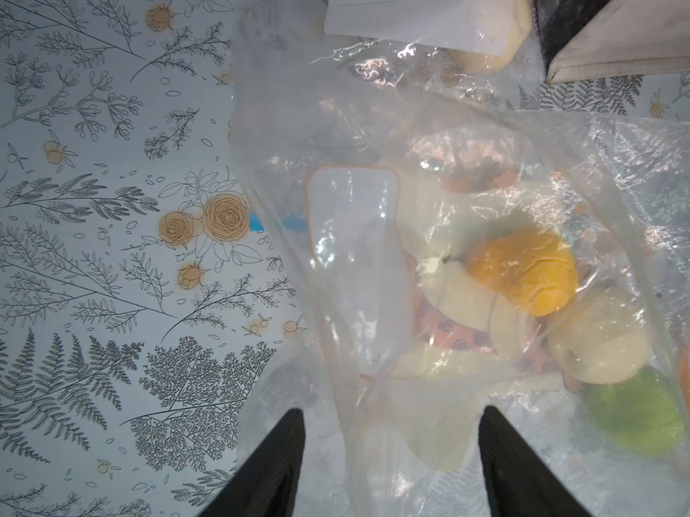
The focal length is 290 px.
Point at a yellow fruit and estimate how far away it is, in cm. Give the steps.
Position in the image: (522, 264)
Edge pixels: (506, 296), (549, 232)
Apparent size = sqrt((549 - 506)^2 + (296 - 232)^2) = 77 px
Actual size ≈ 6.3 cm
Depth = focal length * actual size / apparent size = 290 * 6.3 / 77 = 23.7 cm
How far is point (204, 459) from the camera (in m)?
0.251
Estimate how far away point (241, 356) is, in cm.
25.4
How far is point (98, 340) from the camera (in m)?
0.240
